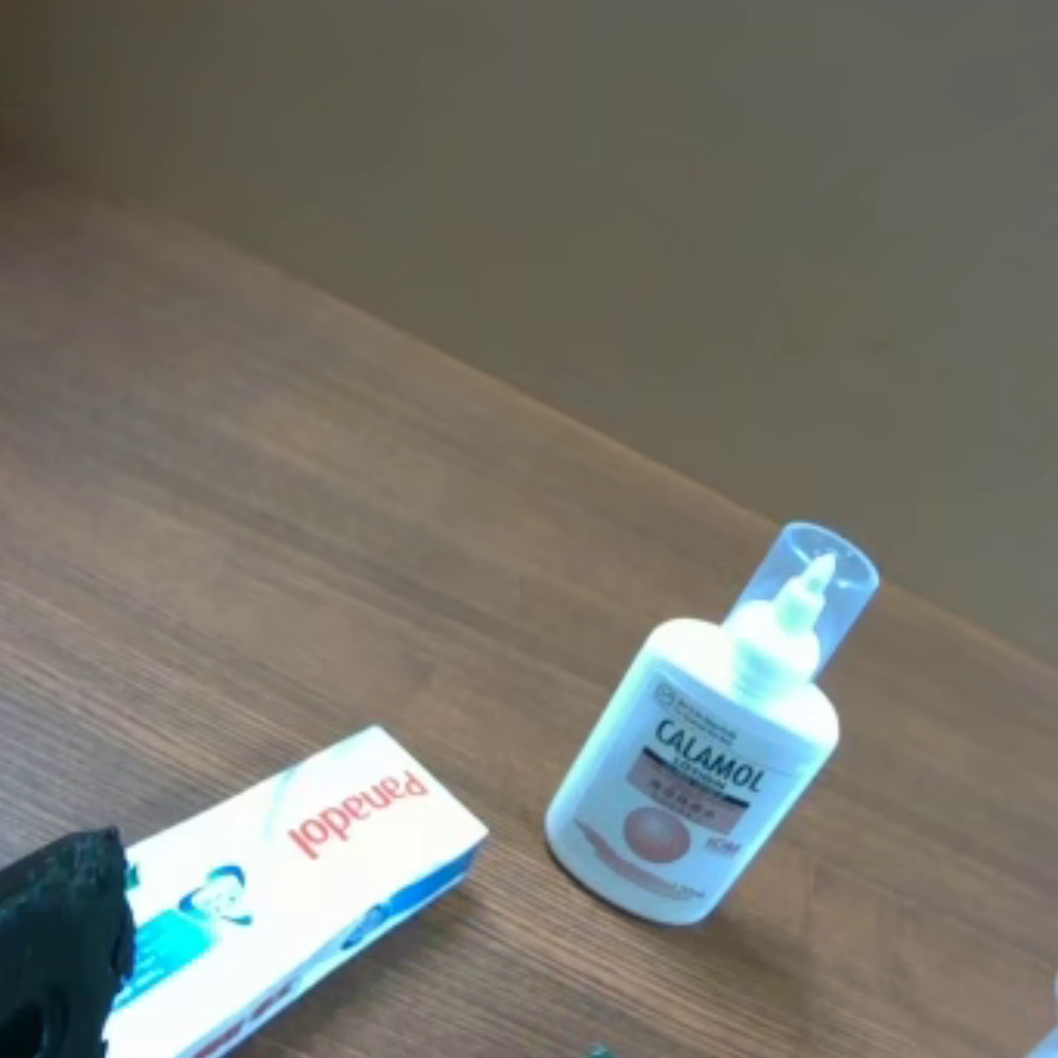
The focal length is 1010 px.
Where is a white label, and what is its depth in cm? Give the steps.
Position in the image: (691, 787)
Opposite edges: (610, 747), (749, 840)
Size in the image = sqrt((749 - 610)**2 + (840 - 747)**2) = 167 px
True size ~ 5.0 cm
Distance from the camera = focal length * true size / size in the image = 1010 * 5.0 / 167 = 30.2 cm
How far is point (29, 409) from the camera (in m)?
0.407
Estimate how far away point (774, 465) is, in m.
0.619
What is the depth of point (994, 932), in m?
0.393
